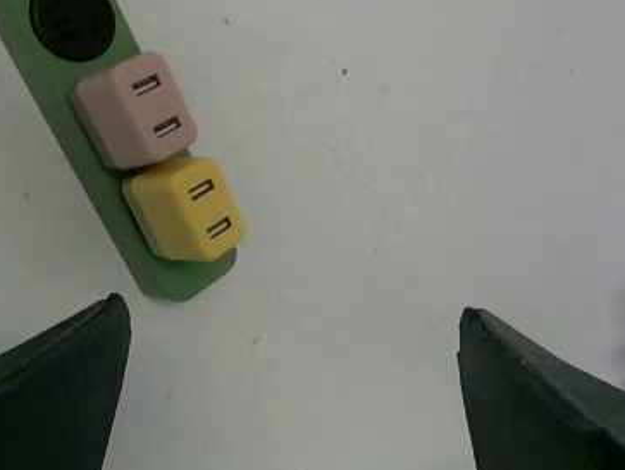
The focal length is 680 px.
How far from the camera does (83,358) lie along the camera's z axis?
0.400 ft

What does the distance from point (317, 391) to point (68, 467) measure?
31.4 cm

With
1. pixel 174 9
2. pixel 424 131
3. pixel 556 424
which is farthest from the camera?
pixel 424 131

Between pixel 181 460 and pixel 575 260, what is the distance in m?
0.397

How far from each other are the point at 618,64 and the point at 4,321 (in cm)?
57.3

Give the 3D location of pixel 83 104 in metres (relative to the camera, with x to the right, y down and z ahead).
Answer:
(-0.094, -0.054, 0.278)

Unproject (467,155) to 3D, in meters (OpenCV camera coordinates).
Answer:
(0.115, -0.059, 0.500)

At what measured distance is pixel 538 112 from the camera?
552mm

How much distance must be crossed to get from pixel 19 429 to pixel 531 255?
510 mm

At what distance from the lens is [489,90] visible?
0.512 meters

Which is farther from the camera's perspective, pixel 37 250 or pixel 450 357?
pixel 450 357

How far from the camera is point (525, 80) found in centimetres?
54.0

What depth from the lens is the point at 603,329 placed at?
63.2 centimetres

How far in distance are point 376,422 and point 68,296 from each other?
22.8 centimetres

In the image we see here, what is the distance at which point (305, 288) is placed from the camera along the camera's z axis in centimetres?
41.1

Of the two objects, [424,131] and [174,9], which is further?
[424,131]

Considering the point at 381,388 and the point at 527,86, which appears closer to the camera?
the point at 381,388

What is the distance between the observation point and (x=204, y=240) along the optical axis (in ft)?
0.911

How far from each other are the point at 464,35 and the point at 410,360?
23.8cm

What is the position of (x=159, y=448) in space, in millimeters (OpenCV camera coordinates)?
(-81, 113, 355)

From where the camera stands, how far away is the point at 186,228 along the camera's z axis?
0.276 metres

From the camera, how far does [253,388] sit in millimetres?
391

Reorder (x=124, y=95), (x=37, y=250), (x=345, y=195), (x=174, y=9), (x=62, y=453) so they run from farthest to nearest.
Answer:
(x=345, y=195), (x=174, y=9), (x=37, y=250), (x=124, y=95), (x=62, y=453)
